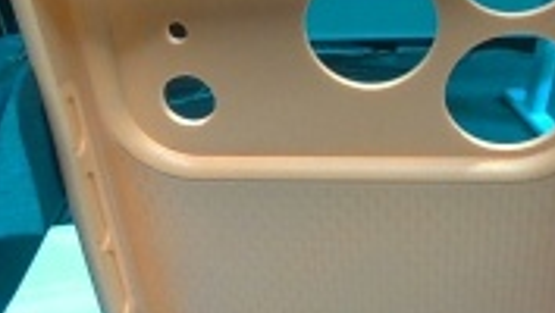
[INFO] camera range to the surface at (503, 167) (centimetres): 8.6
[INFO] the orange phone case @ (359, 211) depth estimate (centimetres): 9.0
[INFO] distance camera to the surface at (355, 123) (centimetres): 8.7
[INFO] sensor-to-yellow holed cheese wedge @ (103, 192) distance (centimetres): Yellow holed cheese wedge not visible
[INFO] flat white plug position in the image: Can't see any flat white plug
